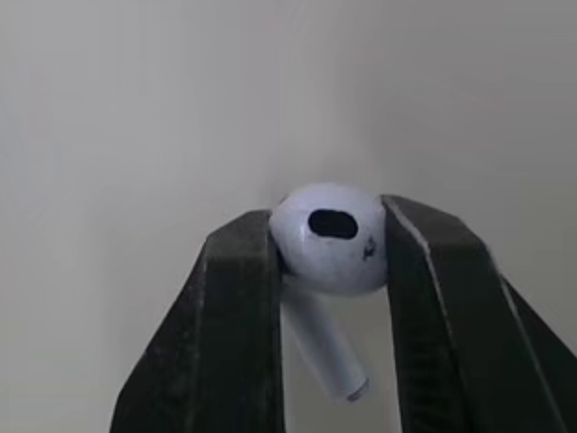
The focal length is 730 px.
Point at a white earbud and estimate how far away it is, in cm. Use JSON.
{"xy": [329, 225], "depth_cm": 9.4}
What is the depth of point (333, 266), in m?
0.092
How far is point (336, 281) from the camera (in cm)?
9.3
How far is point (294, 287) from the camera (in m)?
0.098
